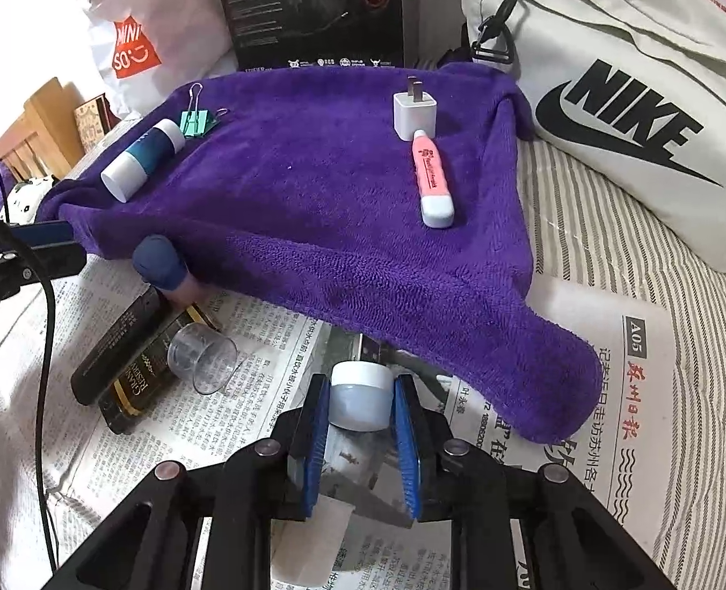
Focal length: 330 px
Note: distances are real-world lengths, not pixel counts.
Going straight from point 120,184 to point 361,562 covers 11.1in.
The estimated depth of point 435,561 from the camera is 3.4in.
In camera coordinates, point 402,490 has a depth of 4.1in.
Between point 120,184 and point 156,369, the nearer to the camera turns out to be point 156,369.
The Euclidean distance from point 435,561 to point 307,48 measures 16.9in.
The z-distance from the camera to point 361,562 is 3.5in.
